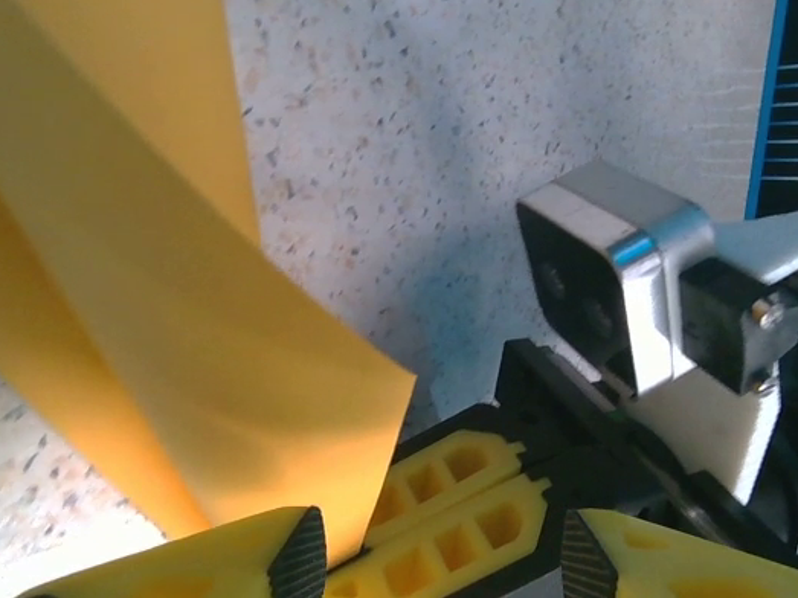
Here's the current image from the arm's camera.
Relative to the end effector, the creased orange-yellow paper sheet at (107, 148) falls on the left.
To be level with the creased orange-yellow paper sheet at (107, 148), the gripper must still advance four centimetres.
In the gripper's frame, the creased orange-yellow paper sheet at (107, 148) sits relative to its pointing line, up or down, at five centimetres up.
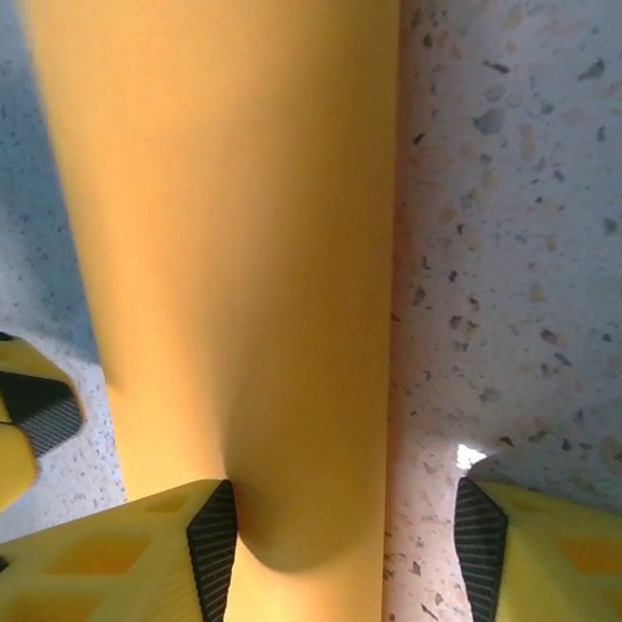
Relative to the end effector, the creased orange-yellow paper sheet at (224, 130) falls on the left.
In the gripper's frame, the creased orange-yellow paper sheet sits relative to its pointing line, up or down, at six centimetres up.
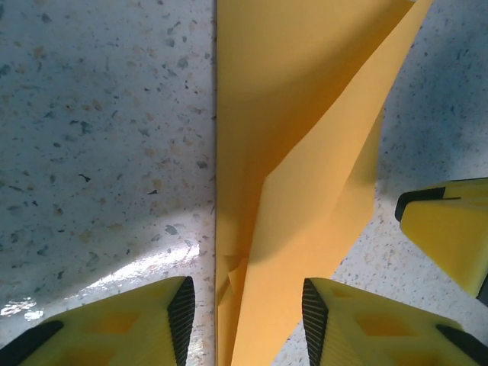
Relative to the end effector, the creased orange-yellow paper sheet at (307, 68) falls on the right.
In the gripper's frame, the creased orange-yellow paper sheet sits relative to its pointing line, up or down, at six centimetres up.
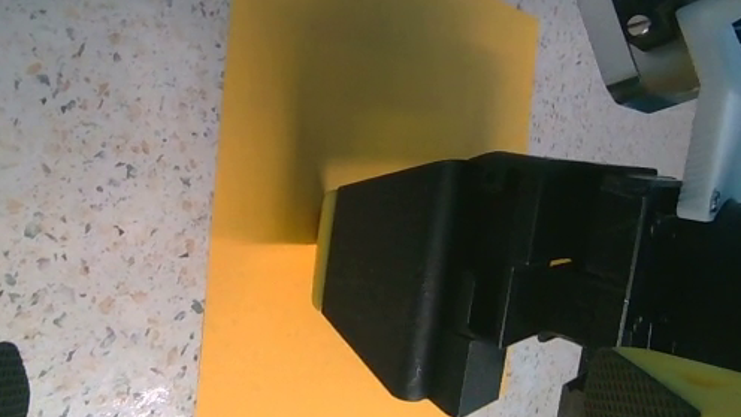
Relative to the end effector, the creased orange-yellow paper sheet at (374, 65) falls on the right.
